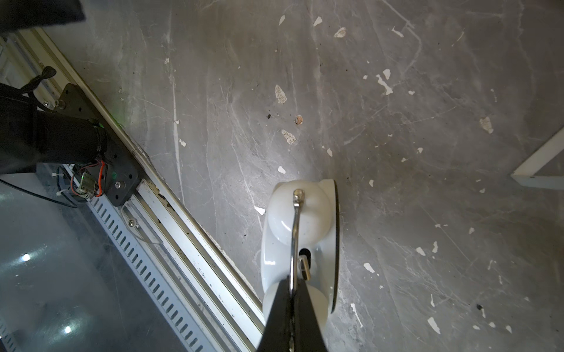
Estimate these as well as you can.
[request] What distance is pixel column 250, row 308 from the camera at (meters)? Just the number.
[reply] 0.255
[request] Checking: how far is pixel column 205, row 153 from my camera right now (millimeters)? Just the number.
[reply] 265
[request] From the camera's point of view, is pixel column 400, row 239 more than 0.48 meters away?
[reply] no
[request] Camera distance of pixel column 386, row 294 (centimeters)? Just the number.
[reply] 21.2
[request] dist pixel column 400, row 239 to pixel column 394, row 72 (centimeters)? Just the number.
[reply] 16.3
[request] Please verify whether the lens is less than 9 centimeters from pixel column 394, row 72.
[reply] no
